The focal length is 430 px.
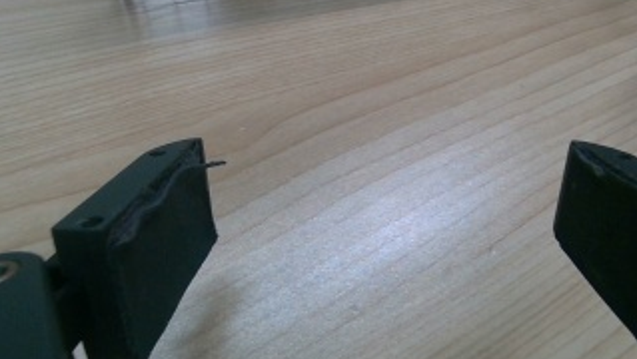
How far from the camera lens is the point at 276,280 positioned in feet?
0.415

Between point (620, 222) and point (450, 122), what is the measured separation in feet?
0.311

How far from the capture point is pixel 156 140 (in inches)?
5.86

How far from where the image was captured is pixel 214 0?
0.191 meters

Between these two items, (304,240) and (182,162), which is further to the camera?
(304,240)

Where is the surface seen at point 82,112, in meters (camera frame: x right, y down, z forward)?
(-0.079, -0.023, 0.152)

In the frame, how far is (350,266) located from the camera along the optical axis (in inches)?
5.14

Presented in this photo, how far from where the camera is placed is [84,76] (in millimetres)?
161

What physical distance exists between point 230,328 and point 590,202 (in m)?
0.093

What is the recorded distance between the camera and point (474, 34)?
0.199m

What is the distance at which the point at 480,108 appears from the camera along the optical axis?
17.2 centimetres

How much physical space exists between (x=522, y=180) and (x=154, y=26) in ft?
0.510

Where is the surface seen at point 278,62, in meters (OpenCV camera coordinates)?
(-0.016, -0.047, 0.174)

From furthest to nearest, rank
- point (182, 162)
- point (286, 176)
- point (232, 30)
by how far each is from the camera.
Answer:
point (232, 30) → point (286, 176) → point (182, 162)

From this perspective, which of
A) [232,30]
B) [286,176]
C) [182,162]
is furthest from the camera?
[232,30]

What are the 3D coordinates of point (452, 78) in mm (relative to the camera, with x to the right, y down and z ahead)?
(57, -43, 180)

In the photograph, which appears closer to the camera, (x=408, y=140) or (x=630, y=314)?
(x=630, y=314)

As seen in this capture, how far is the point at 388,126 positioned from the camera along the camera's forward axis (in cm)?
16.2

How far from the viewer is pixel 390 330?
0.398 feet

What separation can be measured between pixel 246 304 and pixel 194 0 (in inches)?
5.29

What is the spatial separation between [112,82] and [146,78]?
0.037 feet

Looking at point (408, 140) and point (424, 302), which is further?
point (408, 140)

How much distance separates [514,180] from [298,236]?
82 mm
